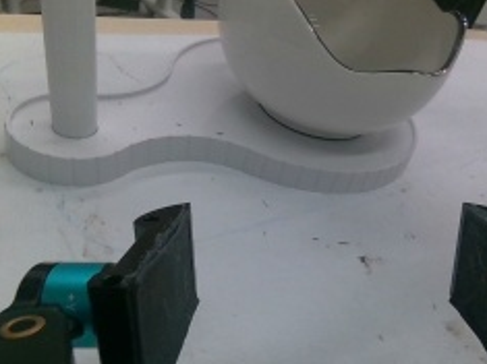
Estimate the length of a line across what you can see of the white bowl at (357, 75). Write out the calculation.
True span ~ 12.3 cm
Opposite edges: (228, 61), (452, 61)
Span in pixels = 452 - 228 = 224 px
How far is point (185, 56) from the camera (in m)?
0.303
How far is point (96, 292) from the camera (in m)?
0.060
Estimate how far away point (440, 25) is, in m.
0.262
